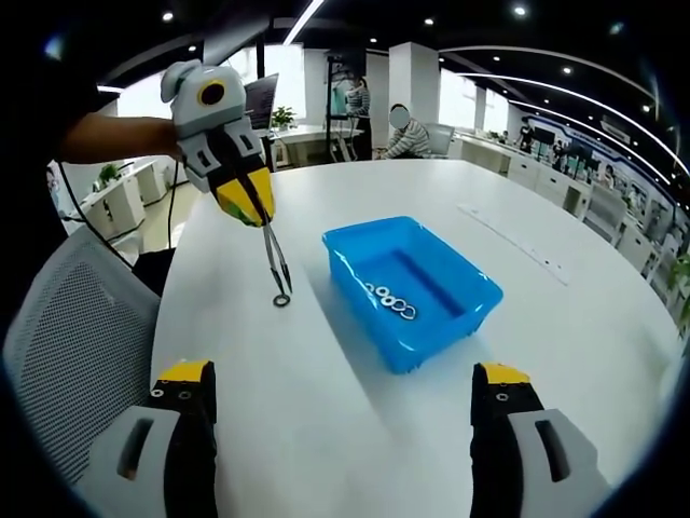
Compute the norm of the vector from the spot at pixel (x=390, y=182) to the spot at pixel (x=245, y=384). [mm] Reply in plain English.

About 562 mm, straight-line.

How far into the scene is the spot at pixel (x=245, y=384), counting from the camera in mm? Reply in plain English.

It's roughly 161 mm from the lens.

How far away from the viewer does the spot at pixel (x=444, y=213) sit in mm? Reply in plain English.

Its depth is about 430 mm.

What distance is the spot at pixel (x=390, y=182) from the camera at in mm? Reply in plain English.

Around 576 mm.

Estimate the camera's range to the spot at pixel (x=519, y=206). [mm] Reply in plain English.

The camera is 509 mm from the spot at pixel (x=519, y=206).

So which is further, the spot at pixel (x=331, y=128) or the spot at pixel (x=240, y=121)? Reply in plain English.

That's the spot at pixel (x=331, y=128).

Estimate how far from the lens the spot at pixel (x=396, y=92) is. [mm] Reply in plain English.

3286 mm, roughly.

